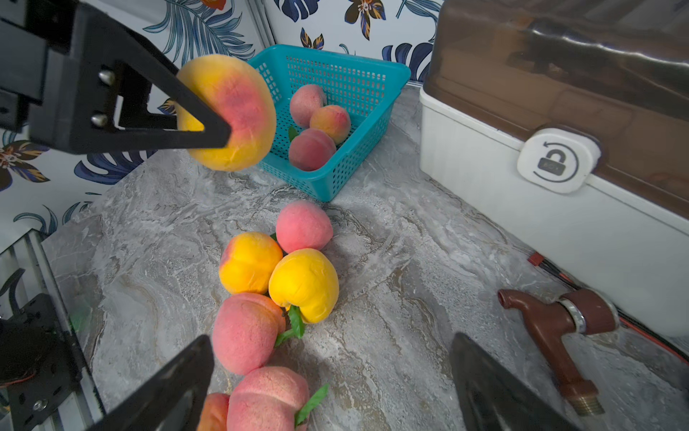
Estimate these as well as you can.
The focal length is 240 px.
Would you be wrong to say the brown tap is in neither the centre nor the right of the picture? Answer: yes
If this photo were mirrored side-to-side, on which side of centre would the blushed peach @ x=221, y=78 be: right or left? Answer: right
When the pink peach @ x=309, y=99 is pulled away from the brown tap, which side of the pink peach @ x=309, y=99 goes last, right or left? Answer: right
Measuring the blushed peach @ x=221, y=78's sideways offset from the gripper along the camera's left-to-right axis, is it negative or positive? Answer: negative
Starting at the camera, which would the arm touch after the longer straight move, the blushed peach @ x=221, y=78 or the brown tap? Answer: the brown tap
If the pink peach @ x=309, y=99 were put where the blushed peach @ x=221, y=78 is and the blushed peach @ x=221, y=78 where the pink peach @ x=309, y=99 is, would the blushed peach @ x=221, y=78 be moving toward the camera? Answer: no
